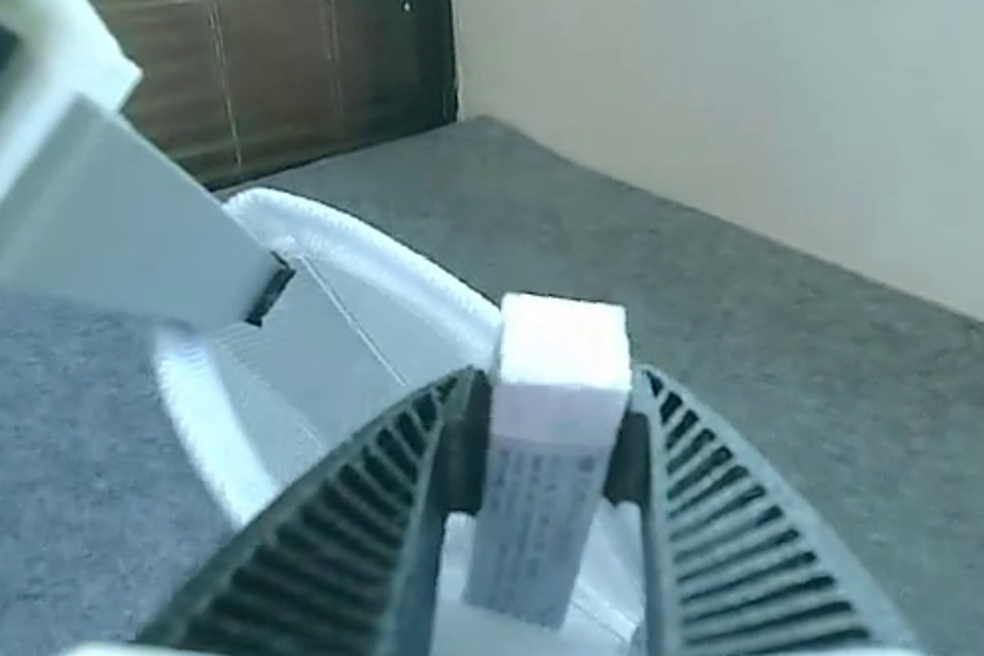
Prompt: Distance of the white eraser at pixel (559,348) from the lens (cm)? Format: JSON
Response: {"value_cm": 12.0}

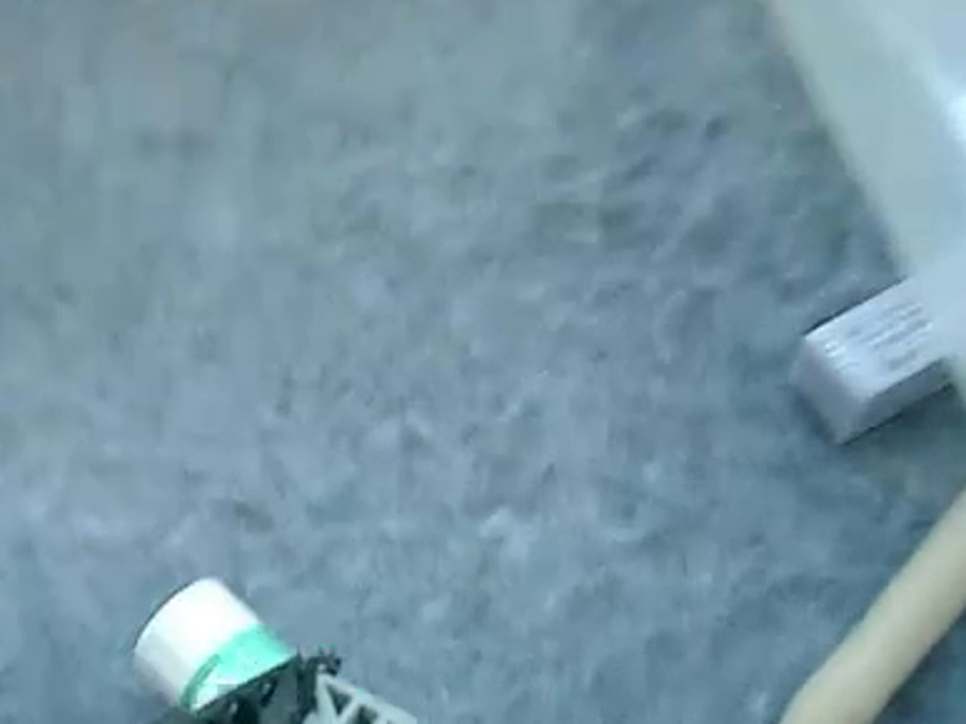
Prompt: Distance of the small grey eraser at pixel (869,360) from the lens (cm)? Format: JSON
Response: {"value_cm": 20.0}

